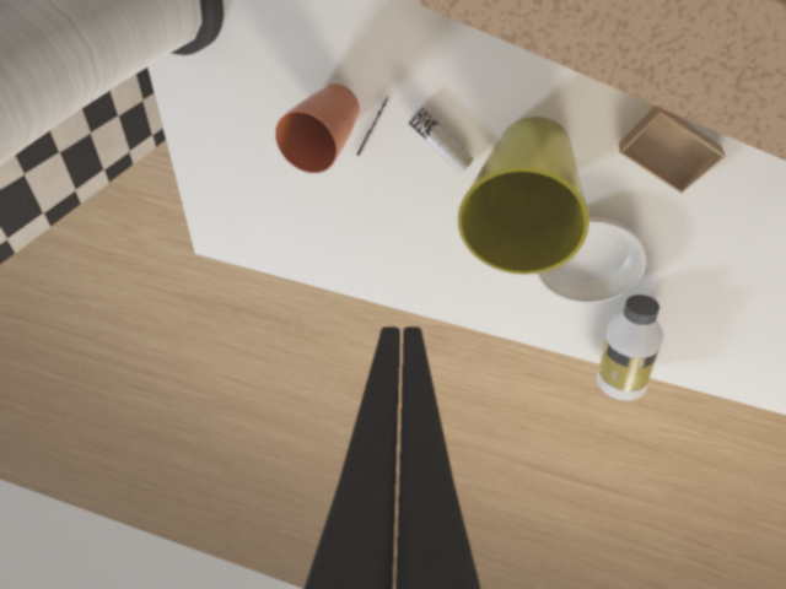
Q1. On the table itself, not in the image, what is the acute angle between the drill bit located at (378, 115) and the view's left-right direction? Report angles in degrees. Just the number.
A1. 63

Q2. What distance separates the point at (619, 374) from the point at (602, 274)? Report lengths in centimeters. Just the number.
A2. 11

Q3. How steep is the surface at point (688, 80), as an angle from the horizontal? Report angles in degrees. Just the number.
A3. 0

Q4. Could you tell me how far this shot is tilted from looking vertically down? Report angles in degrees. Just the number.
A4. 46

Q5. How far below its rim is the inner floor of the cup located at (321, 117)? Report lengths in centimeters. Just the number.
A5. 7

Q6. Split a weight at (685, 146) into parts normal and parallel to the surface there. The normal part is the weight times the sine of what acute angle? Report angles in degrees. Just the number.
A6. 90

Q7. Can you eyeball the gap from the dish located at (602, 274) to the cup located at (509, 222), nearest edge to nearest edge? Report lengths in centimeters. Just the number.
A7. 3

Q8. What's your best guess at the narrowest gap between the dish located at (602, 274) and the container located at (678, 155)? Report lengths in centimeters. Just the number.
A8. 5

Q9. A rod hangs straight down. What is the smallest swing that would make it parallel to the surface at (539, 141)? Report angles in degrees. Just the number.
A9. 7

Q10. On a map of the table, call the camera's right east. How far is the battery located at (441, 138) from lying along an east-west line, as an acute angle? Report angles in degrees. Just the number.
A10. 40

